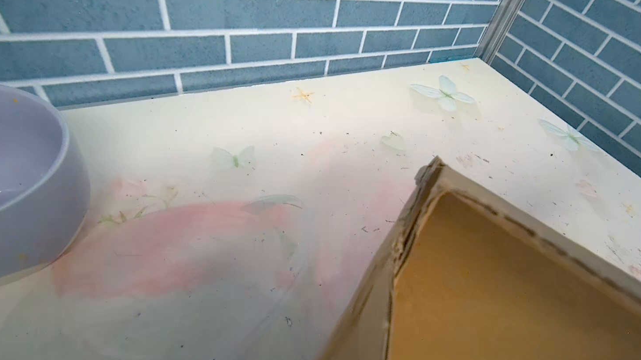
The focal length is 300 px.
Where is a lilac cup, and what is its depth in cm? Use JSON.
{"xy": [17, 170], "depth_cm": 21.8}
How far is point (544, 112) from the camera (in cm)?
57.4
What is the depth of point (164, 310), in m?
0.207
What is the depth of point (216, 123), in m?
0.330
